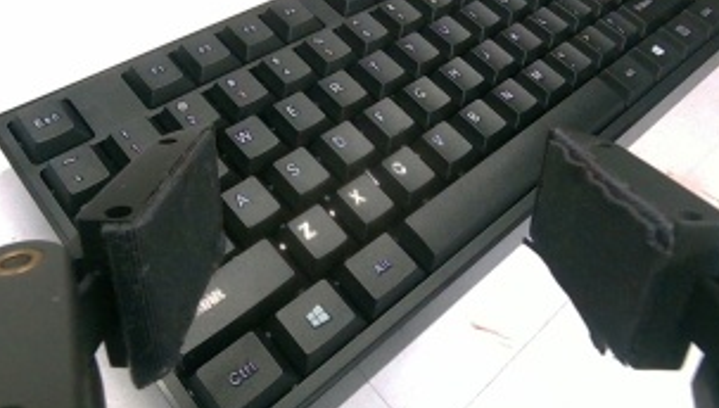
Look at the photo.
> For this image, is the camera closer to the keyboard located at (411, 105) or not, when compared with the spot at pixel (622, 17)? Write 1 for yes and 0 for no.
1
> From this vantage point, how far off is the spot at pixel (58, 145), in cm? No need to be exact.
15 cm
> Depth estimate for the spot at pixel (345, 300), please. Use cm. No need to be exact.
14 cm
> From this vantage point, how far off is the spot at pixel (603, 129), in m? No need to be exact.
0.20 m
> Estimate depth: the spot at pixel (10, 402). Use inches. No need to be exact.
2 in
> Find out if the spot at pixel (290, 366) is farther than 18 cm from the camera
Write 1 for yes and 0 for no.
0
